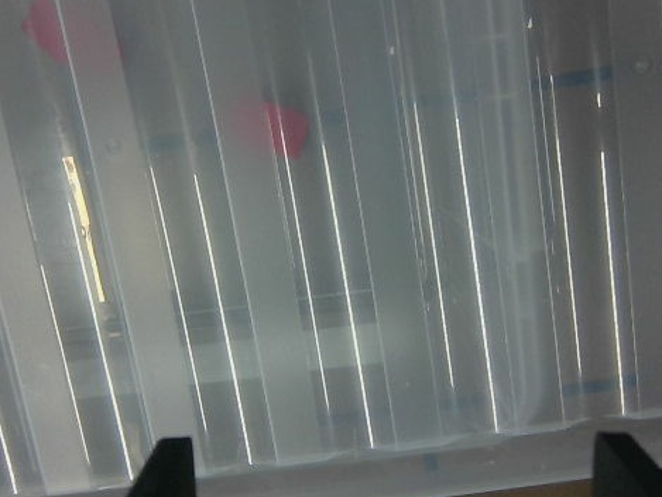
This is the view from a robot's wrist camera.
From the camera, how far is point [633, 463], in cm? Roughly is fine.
13 centimetres

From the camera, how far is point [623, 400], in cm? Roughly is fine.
33 centimetres

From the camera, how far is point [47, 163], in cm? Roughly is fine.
32 centimetres

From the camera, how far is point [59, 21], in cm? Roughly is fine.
30 centimetres

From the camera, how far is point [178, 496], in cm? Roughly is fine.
14 centimetres

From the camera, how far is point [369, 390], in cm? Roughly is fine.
34 centimetres

